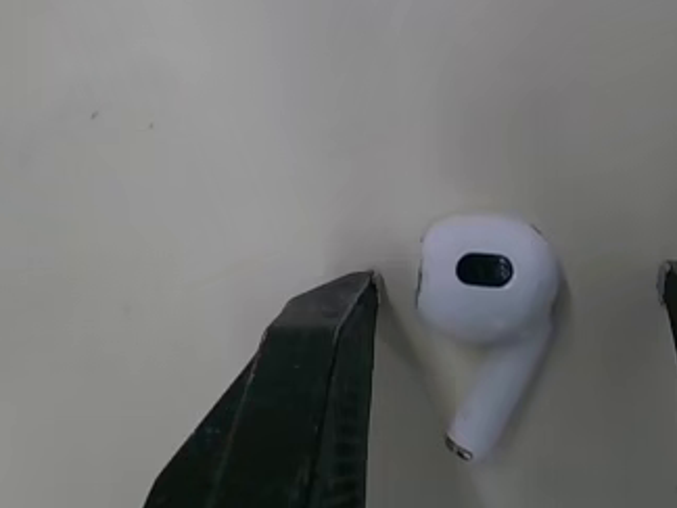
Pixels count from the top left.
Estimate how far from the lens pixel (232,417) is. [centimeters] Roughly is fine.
The camera is 7 centimeters from pixel (232,417).
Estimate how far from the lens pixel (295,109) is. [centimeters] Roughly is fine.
The camera is 11 centimeters from pixel (295,109).
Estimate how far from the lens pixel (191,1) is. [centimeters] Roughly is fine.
The camera is 11 centimeters from pixel (191,1).
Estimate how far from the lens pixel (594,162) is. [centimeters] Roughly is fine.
The camera is 11 centimeters from pixel (594,162).
